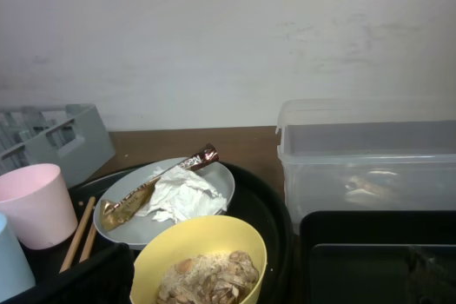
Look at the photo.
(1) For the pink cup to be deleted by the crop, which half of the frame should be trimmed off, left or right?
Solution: left
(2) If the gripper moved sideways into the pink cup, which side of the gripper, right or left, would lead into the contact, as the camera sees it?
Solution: left
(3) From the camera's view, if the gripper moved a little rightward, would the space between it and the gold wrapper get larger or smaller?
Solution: larger
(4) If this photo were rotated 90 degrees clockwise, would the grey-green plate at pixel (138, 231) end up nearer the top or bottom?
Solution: top
